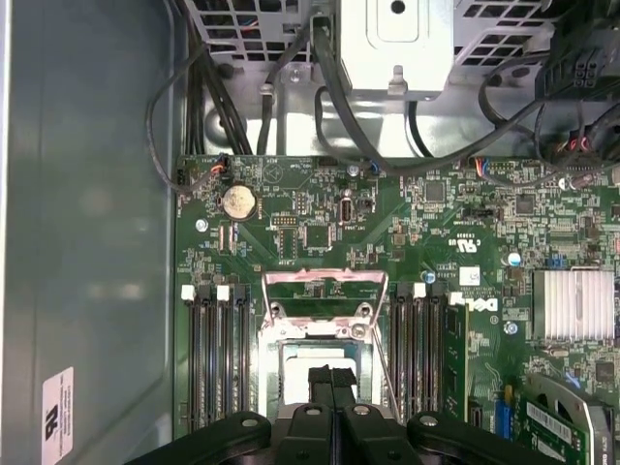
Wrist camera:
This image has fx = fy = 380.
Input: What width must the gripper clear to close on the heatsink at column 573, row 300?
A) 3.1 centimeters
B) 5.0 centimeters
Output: B) 5.0 centimeters
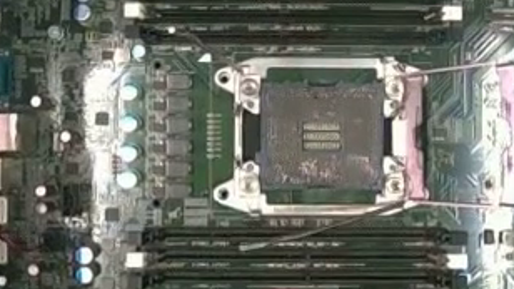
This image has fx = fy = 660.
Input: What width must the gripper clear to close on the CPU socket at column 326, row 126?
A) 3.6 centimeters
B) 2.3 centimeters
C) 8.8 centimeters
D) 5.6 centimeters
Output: C) 8.8 centimeters
